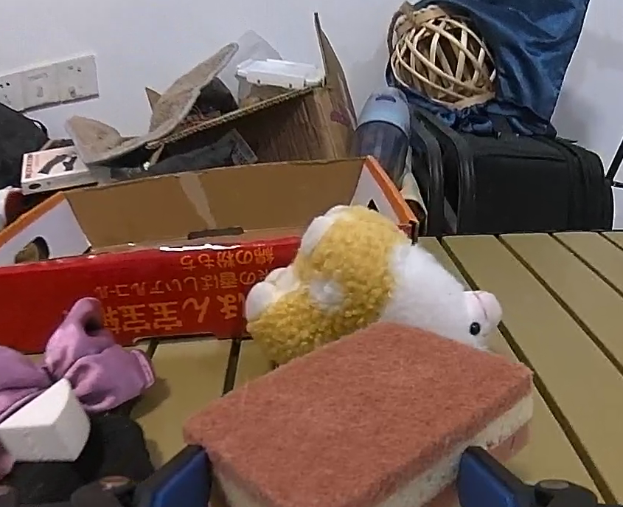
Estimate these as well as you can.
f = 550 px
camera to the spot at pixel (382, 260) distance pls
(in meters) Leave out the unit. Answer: 0.270
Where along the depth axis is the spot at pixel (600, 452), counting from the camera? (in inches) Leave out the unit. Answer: 9.0
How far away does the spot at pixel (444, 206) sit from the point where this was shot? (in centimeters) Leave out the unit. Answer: 56.5
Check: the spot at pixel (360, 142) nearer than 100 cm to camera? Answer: yep
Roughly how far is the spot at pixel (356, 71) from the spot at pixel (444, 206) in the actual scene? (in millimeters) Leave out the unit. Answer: 576
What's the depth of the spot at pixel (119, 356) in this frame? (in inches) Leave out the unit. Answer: 11.1
